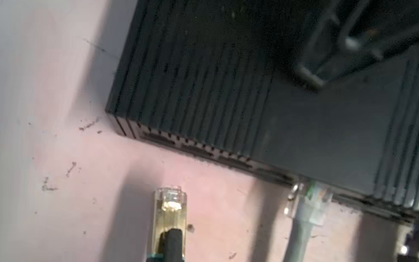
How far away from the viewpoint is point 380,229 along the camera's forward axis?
0.125m

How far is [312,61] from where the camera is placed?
10.5 cm

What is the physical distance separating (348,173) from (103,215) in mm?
92

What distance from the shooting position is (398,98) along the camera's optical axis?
0.369 feet

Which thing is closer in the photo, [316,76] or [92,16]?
[316,76]

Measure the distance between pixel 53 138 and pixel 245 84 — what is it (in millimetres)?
81

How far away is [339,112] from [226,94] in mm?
39

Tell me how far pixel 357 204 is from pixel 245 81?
62 millimetres

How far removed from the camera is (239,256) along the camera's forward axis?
0.114 meters

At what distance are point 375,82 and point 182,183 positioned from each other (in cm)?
7.5

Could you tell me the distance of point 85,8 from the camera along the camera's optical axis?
12.9cm

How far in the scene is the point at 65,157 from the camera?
113 mm

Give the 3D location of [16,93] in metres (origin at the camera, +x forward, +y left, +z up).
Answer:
(0.117, 0.086, 0.016)

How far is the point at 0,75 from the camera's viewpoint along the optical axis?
118 millimetres

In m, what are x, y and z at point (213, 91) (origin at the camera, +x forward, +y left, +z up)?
(0.105, 0.000, 0.012)

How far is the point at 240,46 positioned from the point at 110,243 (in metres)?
0.087

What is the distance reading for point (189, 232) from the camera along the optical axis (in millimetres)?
113

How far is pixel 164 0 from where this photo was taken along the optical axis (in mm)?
112

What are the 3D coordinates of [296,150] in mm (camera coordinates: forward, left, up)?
(103, -28, -7)

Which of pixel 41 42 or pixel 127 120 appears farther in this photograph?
pixel 41 42
